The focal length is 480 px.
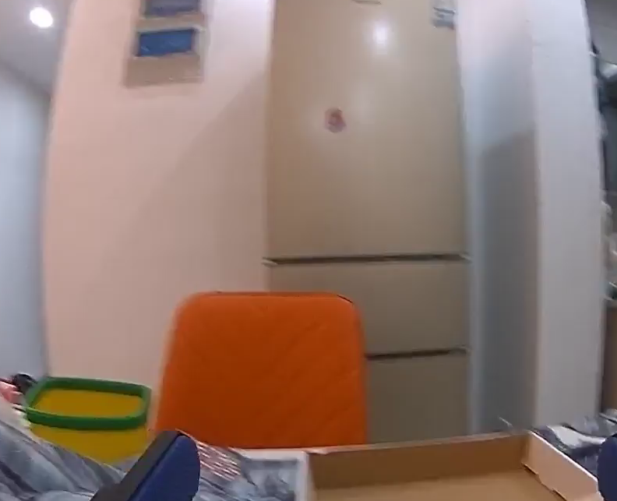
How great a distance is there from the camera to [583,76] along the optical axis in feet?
4.256

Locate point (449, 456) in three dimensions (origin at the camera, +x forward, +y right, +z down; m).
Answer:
(0.436, 0.137, 0.207)

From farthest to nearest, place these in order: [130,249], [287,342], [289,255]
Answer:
[130,249] > [289,255] > [287,342]

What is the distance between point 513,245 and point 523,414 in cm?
55.9

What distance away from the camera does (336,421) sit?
69.3 centimetres

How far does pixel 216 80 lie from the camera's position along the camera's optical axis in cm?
171.1

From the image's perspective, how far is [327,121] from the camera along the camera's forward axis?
1.195m

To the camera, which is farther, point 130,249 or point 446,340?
point 130,249

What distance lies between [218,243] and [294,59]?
739 mm

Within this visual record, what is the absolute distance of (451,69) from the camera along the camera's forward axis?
1213mm

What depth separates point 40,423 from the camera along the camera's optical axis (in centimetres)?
39.7

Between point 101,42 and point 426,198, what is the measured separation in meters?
1.468

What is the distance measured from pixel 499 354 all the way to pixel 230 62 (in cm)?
146.4

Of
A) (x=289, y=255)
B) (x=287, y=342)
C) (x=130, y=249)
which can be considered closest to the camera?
(x=287, y=342)

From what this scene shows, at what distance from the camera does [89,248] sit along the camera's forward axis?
168.5 centimetres

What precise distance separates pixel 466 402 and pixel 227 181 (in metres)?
1.098

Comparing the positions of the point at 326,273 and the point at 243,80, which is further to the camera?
the point at 243,80

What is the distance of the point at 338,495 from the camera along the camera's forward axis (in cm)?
41.0

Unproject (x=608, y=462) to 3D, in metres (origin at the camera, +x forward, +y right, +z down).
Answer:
(0.089, 0.069, 0.050)

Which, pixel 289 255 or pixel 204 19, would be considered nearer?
pixel 289 255

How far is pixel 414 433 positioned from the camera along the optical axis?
46.36 inches

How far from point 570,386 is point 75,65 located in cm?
218.1

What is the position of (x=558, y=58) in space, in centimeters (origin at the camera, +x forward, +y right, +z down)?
(129.8, 76.4, -64.3)
